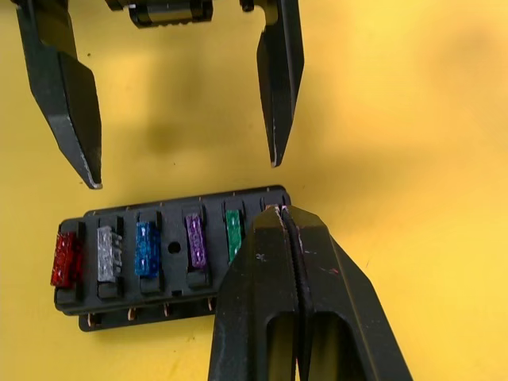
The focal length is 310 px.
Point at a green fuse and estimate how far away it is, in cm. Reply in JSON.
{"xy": [233, 224], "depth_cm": 12.2}
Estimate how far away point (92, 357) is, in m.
0.125
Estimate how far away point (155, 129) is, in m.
0.160
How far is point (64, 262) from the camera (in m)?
0.115
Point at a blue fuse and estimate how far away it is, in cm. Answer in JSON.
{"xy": [147, 258], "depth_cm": 11.7}
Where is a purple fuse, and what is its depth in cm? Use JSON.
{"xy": [193, 221], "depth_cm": 12.3}
